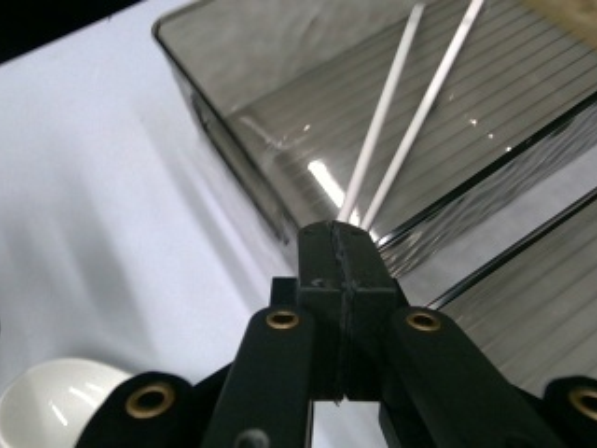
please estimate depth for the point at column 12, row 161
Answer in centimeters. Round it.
I'd say 27 cm.

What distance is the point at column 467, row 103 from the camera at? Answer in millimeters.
The depth is 253 mm.

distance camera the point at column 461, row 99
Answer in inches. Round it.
Somewhere near 10 in.

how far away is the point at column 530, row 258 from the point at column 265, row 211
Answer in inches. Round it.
approx 5 in

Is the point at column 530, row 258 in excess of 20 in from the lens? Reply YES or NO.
NO

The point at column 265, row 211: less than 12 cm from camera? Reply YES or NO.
NO

